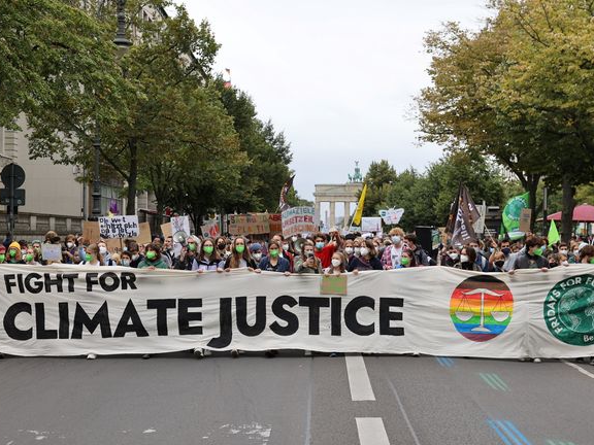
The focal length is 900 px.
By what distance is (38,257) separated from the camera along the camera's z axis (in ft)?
59.3

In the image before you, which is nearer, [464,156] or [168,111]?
[168,111]

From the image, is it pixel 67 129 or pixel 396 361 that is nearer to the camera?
pixel 396 361

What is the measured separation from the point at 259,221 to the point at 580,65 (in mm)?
12017

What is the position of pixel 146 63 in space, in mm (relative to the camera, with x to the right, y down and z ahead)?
(-5258, -5585, 31764)

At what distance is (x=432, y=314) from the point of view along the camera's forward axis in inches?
476

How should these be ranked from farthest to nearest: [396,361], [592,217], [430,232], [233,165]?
1. [233,165]
2. [592,217]
3. [430,232]
4. [396,361]

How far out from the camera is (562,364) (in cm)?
1153

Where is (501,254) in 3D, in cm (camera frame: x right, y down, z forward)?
(321, 51, 1412)

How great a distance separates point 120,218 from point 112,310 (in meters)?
8.57

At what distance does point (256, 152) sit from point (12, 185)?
44.3m

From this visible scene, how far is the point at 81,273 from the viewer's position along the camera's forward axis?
1242 centimetres

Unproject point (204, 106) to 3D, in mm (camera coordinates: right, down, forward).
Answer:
(-3409, -4287, 33448)

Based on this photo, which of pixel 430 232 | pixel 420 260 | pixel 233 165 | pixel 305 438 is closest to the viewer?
pixel 305 438

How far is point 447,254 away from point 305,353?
7.55m

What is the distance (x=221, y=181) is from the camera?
157 feet

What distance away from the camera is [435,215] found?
3016 inches

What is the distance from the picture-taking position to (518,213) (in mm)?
32942

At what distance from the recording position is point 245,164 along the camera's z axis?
46.0m

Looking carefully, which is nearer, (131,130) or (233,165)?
(131,130)

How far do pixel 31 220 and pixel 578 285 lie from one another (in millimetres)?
31047

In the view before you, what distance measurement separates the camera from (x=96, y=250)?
46.4ft

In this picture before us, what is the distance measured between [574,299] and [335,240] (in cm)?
641
